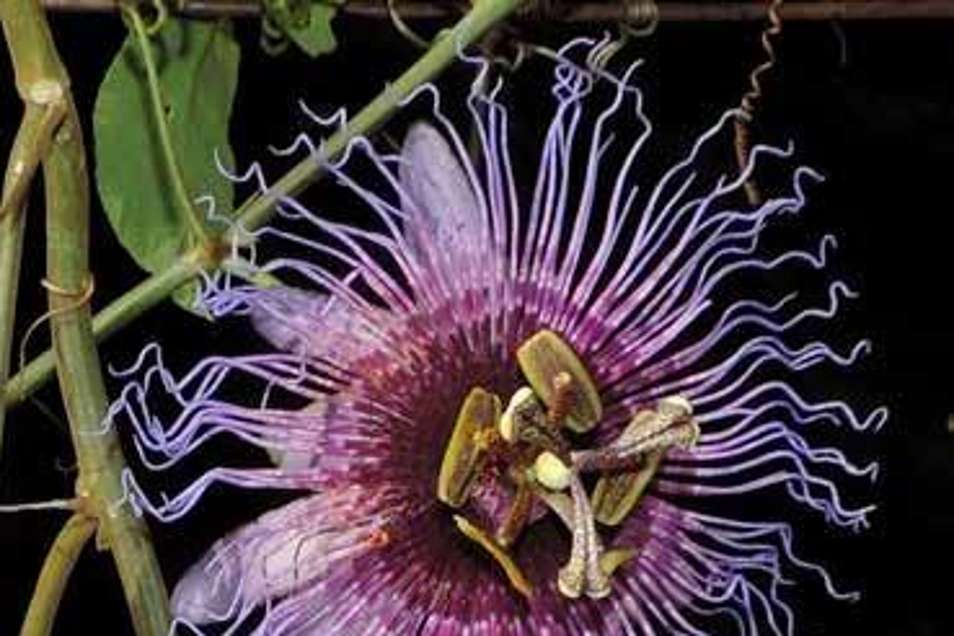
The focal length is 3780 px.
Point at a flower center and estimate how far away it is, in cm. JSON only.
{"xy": [554, 466], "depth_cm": 44.6}
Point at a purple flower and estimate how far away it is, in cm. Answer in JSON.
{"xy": [515, 464], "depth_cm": 45.2}
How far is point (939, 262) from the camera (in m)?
0.555
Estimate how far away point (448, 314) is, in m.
0.453
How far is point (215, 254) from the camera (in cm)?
45.1
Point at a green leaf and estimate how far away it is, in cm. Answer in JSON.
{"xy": [187, 133], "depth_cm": 47.2}
